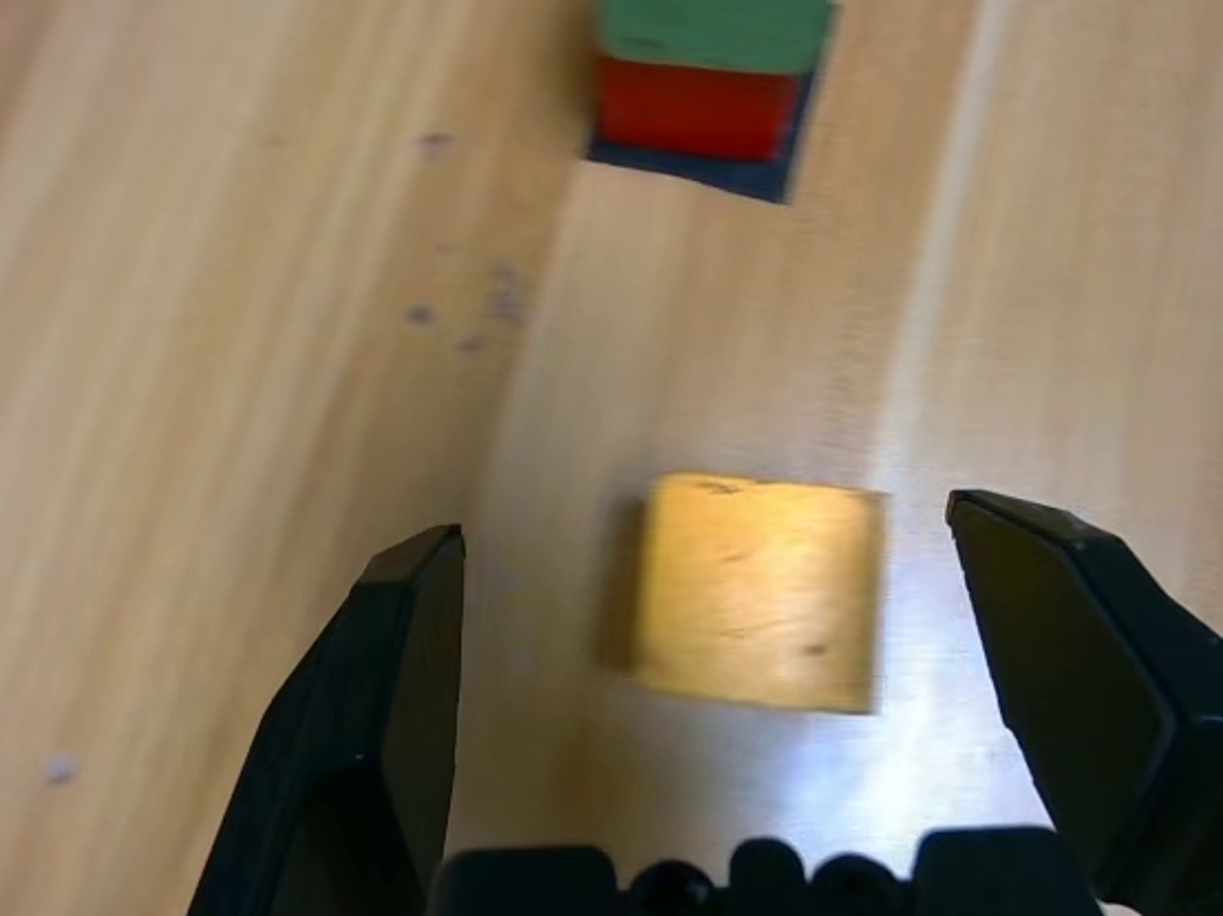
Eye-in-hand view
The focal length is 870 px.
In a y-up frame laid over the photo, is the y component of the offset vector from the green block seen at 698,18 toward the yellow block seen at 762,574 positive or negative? Negative
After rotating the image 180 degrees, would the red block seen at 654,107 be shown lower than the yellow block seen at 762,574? Yes
